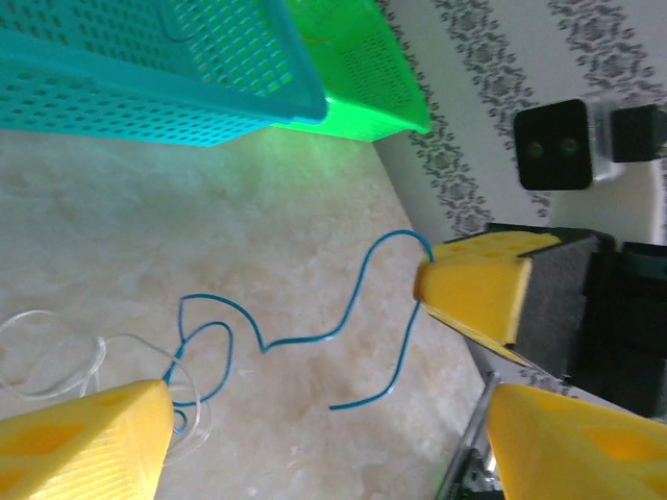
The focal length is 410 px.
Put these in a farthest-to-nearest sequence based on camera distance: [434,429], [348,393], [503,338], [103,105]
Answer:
[434,429] > [348,393] > [103,105] > [503,338]

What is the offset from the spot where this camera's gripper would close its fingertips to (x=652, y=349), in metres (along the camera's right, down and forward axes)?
(0.125, 0.003, 0.062)

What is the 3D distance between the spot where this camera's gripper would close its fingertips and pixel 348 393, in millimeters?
306

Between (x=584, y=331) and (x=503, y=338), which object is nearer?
(x=503, y=338)

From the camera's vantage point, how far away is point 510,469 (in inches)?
3.14

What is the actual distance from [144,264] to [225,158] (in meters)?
0.144

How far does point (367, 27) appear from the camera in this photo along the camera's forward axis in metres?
0.660

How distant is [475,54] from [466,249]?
1.973 ft

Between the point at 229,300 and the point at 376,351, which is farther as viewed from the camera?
the point at 376,351

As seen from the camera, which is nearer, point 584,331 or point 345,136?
point 584,331

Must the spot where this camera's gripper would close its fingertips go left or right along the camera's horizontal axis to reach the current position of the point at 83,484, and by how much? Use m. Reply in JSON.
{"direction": "left", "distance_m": 0.036}

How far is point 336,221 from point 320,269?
84 millimetres

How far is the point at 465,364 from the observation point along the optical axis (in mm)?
623

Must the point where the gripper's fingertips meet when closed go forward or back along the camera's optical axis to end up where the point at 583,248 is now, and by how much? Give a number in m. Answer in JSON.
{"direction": "forward", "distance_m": 0.066}

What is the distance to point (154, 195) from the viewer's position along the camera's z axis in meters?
0.301

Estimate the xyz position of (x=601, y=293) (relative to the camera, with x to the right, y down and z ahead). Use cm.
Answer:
(11.7, 1.7, 17.3)

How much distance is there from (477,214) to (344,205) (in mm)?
287

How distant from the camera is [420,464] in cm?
42.9

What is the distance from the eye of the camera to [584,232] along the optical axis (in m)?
0.170

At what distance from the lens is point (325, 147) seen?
0.545m

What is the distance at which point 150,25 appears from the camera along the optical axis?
360 mm

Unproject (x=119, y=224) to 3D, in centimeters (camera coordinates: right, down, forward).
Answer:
(-13.7, -1.9, 27.0)

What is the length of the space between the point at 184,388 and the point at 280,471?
9.6cm

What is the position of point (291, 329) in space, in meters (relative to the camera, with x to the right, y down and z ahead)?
(-0.031, 0.066, 0.358)

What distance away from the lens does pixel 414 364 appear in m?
0.501

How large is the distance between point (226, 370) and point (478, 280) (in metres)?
0.201

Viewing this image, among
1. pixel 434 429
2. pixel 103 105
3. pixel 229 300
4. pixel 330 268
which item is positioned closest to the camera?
pixel 103 105
